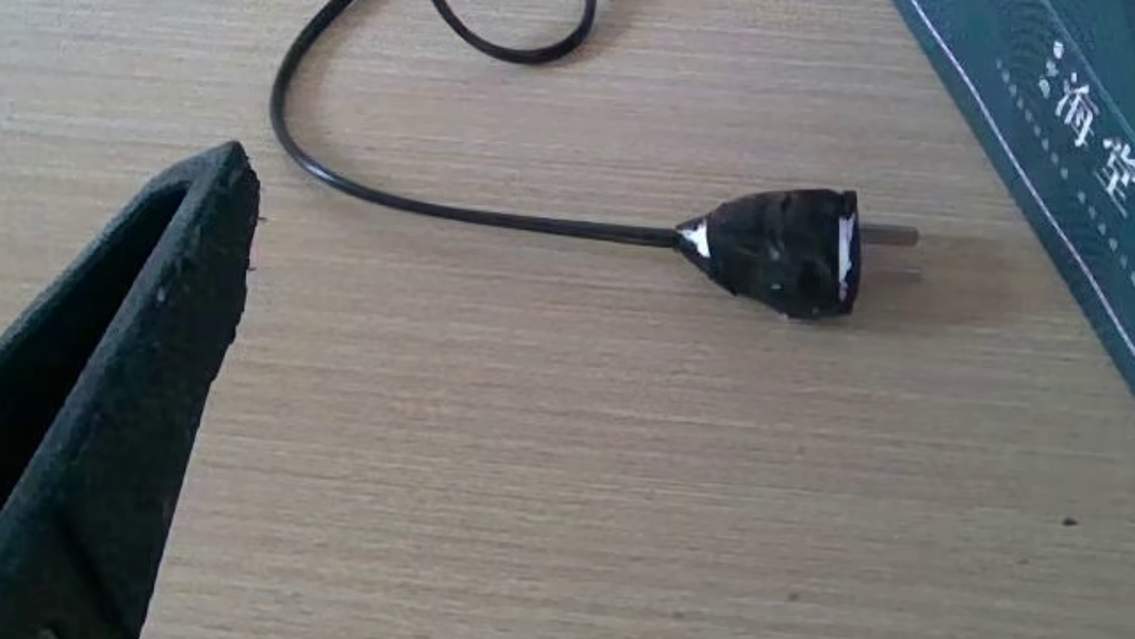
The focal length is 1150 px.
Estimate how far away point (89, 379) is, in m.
0.08
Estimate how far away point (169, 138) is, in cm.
33.3
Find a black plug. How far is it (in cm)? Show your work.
Pixel: (776, 245)
Edges: (796, 190), (796, 317)
Size in pixels = 317 − 190 = 127 px
True size ≈ 3.2 cm
Distance = focal length × true size / size in pixels = 1150 × 3.2 / 127 = 29.0 cm
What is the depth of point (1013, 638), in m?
0.23
